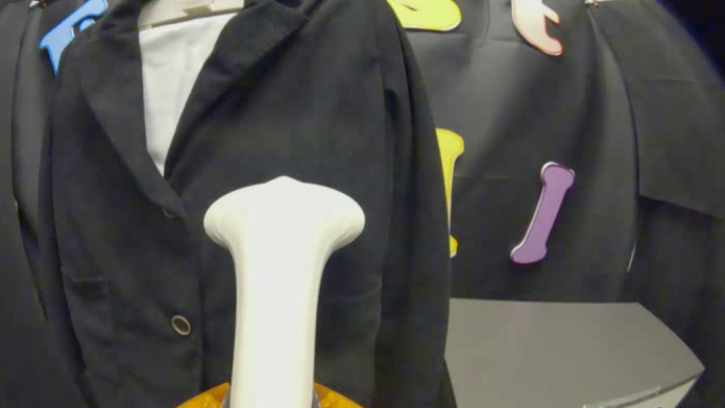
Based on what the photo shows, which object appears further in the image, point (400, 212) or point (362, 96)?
point (400, 212)

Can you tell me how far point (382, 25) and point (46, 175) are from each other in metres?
0.43

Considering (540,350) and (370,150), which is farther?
(540,350)

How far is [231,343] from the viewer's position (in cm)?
24.9

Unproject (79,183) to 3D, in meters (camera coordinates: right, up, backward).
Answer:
(-0.277, 0.038, -0.250)

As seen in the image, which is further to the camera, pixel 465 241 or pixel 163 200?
pixel 465 241

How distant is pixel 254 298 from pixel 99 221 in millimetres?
245

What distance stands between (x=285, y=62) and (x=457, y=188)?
21.09 inches

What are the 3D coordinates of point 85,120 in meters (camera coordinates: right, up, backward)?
(-0.267, 0.114, -0.245)

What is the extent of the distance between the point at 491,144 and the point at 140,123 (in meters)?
0.68

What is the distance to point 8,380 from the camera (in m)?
0.40

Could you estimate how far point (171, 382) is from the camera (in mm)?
239

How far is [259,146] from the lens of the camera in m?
0.26

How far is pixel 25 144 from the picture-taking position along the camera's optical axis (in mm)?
562

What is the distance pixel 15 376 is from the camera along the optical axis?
0.42 metres

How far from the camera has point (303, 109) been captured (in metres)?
0.27

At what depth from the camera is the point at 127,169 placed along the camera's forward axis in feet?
0.81

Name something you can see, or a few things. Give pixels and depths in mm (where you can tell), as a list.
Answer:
- black jacket (265,143): 264 mm
- round metal button (180,326): 248 mm
- white shirt (168,87): 264 mm
- white garment steamer (275,331): 114 mm
- grey cabinet (568,374)
